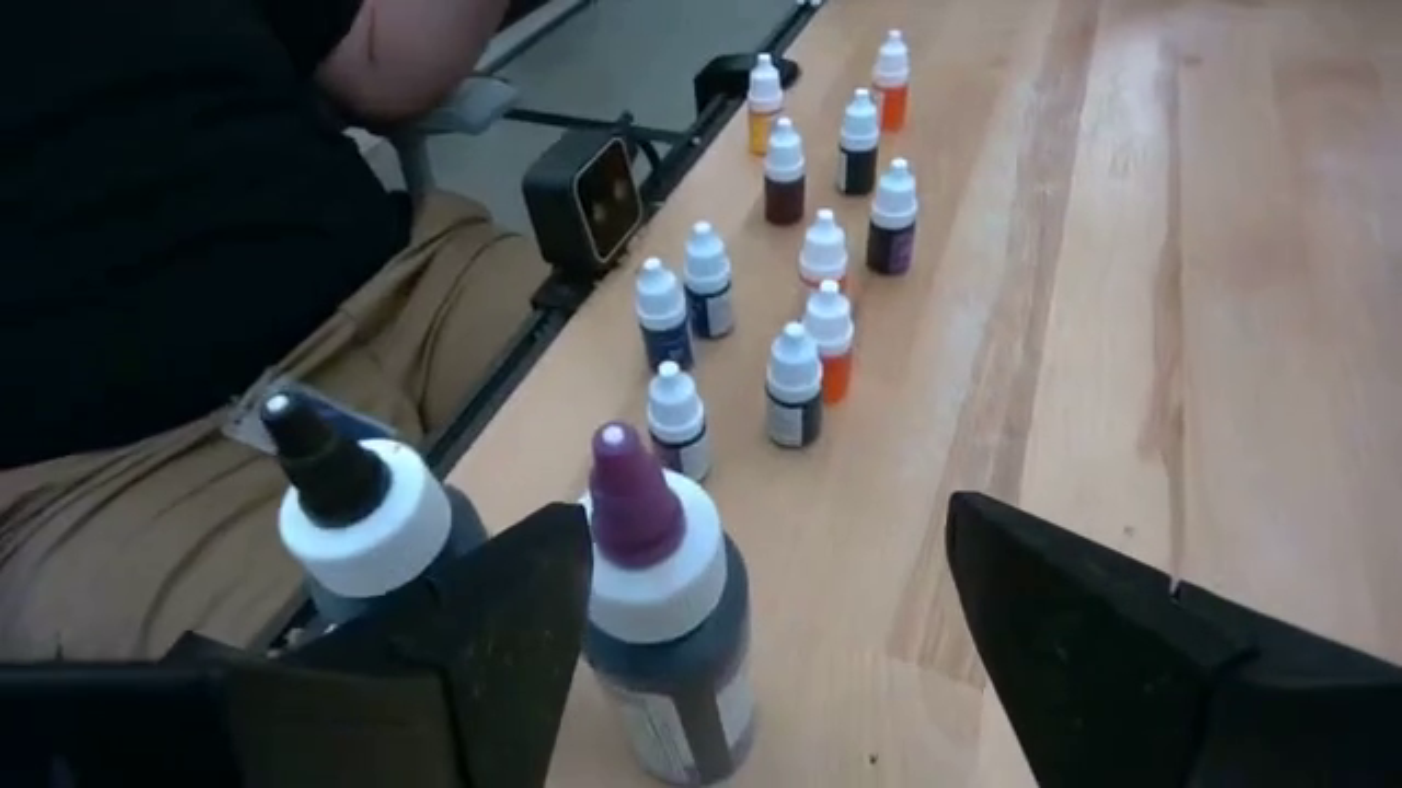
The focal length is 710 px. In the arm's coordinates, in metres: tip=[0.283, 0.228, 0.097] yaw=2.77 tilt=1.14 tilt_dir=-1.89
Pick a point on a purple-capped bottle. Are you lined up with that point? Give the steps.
Purple-capped bottle: at (669, 594)
Spot straight below the gripper: (795, 746)
Error right in the picture ≈ -0.018 m
Error up in the picture ≈ -0.007 m (measured in the arm's xy plane; from this camera angle, the point appears above the landing spot)
Picture right, in the arm's axes = (cos(yaw), sin(yaw)) = (cos(2.77), sin(2.77)) = (-0.932, 0.363)
Picture up, in the arm's axes = (-sin(yaw), cos(yaw)) = (-0.363, -0.932)
Move = error right × picture right + error up × picture up = -0.018 × (-0.932, 0.363) + (-0.007) × (-0.363, -0.932) = (0.019, 0.000) m
Goal = tip + move = (0.283, 0.228) + (0.019, 0.000) = (0.302, 0.228) m
Length of the move = √(0.019² + 0.000²) = 0.019 m
Lined up (within 0.02 m)? 0.019 < 0.02, so yes
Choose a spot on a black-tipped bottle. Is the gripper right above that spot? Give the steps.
Black-tipped bottle: at (377, 524)
Spot straight below the gripper: (795, 746)
Error right in the picture ≈ -0.070 m
Error up in the picture ≈ 0.008 m
Picture right, in the arm's axes = (cos(yaw), sin(yaw)) = (cos(2.77), sin(2.77)) = (-0.932, 0.363)
Picture up, in the arm's axes = (-sin(yaw), cos(yaw)) = (-0.363, -0.932)
Move = error right × picture right + error up × picture up = -0.070 × (-0.932, 0.363) + 0.008 × (-0.363, -0.932) = (0.062, -0.033) m
Goal = tip + move = (0.283, 0.228) + (0.062, -0.033) = (0.345, 0.195) m
Length of the move = √(0.062² + (-0.033)²) = 0.070 m
Lined up (within 0.02 m)? 0.070 ≥ 0.02, so no
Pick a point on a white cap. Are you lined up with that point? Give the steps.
White cap: at (899, 200)
Spot straight below the gripper: (795, 746)
Error right in the picture ≈ 0.059 m
Error up in the picture ≈ 0.189 m
Picture right, in the arm's axes = (cos(yaw), sin(yaw)) = (cos(2.77), sin(2.77)) = (-0.932, 0.363)
Picture up, in the arm's axes = (-sin(yaw), cos(yaw)) = (-0.363, -0.932)
Move = error right × picture right + error up × picture up = 0.059 × (-0.932, 0.363) + 0.189 × (-0.363, -0.932) = (-0.124, -0.155) m
Goal = tip + move = (0.283, 0.228) + (-0.124, -0.155) = (0.159, 0.073) m
Length of the move = √((-0.124)² + (-0.155)²) = 0.198 m
Lined up (within 0.02 m)? 0.198 ≥ 0.02, so no
